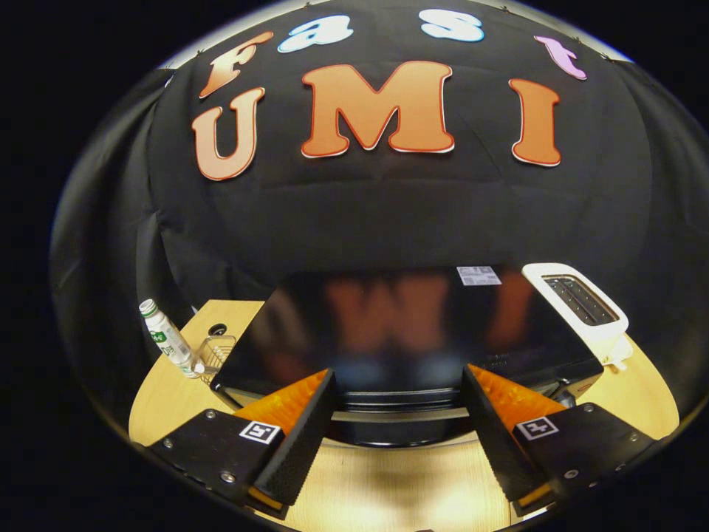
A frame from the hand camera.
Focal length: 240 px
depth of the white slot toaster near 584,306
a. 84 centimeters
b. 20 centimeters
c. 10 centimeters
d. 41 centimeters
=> b. 20 centimeters
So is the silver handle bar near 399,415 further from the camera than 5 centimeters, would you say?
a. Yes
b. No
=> a. Yes
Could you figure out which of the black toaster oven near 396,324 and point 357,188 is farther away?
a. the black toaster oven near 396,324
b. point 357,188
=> b. point 357,188
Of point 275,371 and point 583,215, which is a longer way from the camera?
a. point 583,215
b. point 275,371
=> a. point 583,215
